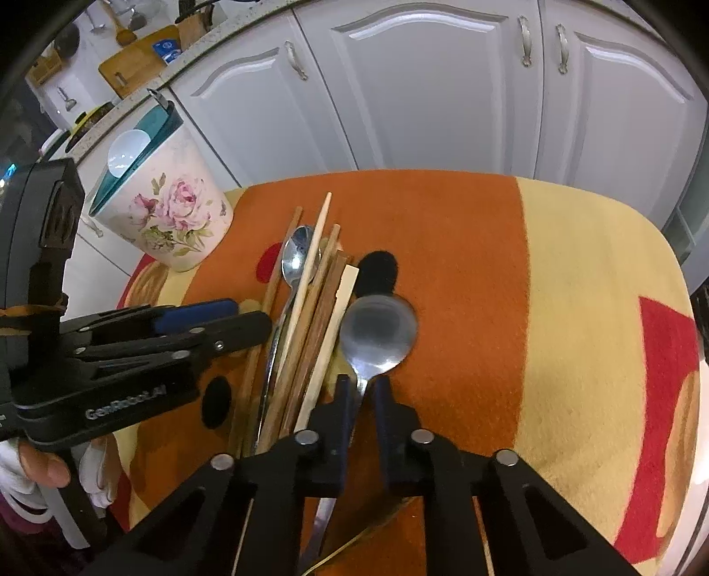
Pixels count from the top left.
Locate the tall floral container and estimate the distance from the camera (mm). (173, 217), 176 mm
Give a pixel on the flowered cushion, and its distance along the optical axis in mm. There isn't a flowered cushion in this view.
